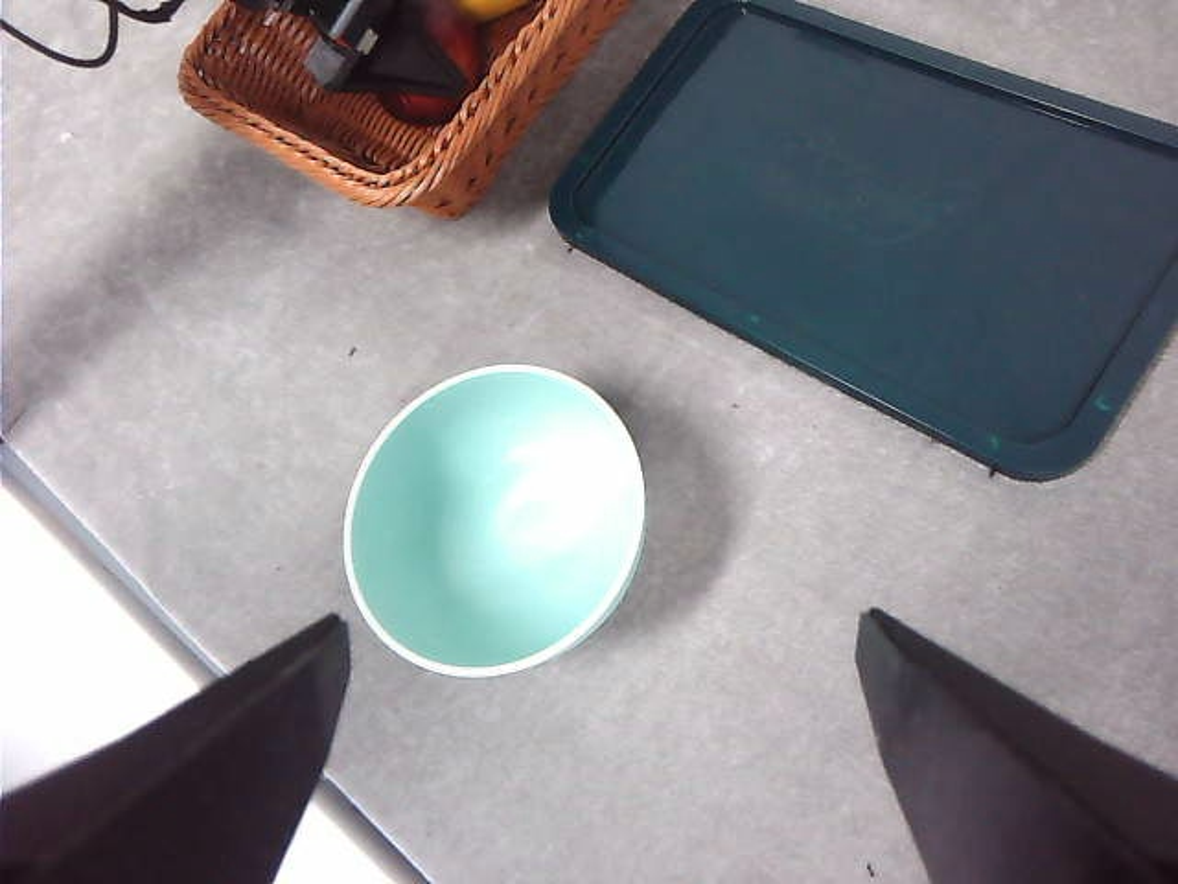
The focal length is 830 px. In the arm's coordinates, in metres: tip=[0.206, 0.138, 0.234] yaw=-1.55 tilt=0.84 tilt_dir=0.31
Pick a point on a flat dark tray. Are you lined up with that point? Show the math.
Flat dark tray: at (884, 205)
Going straight down, the gripper lands at: (775, 749)
Gap right in the picture: about 0.066 m
Gap up in the picture: about 0.225 m
Picture right, in the arm's axes = (cos(yaw), sin(yaw)) = (cos(-1.55), sin(-1.55)) = (0.021, -1.000)
Picture up, in the arm's axes = (-sin(yaw), cos(yaw)) = (1.000, 0.021)
Move = gap right * picture right + gap up * picture up = 0.066 * (0.021, -1.000) + 0.225 * (1.000, 0.021) = (0.226, -0.061) m
Target = tip + move = (0.206, 0.138) + (0.226, -0.061) = (0.432, 0.077) m
Distance to move = sqrt(0.226^2 + (-0.061)^2) = 0.234 m
Lined up (within 0.02 m)? 0.234 >= 0.02, so no
